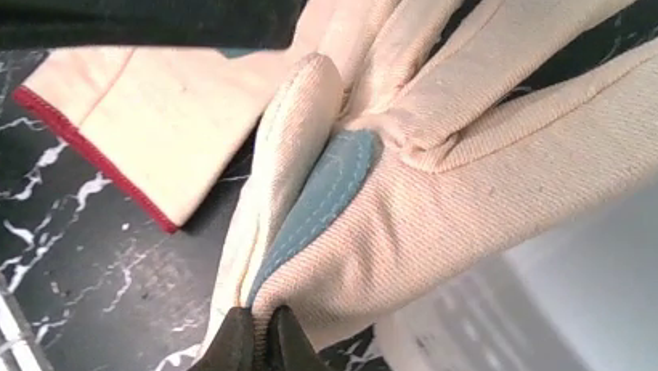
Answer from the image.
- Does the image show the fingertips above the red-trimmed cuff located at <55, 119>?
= no
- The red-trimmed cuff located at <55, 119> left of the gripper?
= yes
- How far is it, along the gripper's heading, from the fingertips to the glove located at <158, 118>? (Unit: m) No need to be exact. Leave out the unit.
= 0.17
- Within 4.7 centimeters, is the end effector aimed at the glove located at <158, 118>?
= no
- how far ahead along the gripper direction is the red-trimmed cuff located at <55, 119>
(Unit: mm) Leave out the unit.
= 189
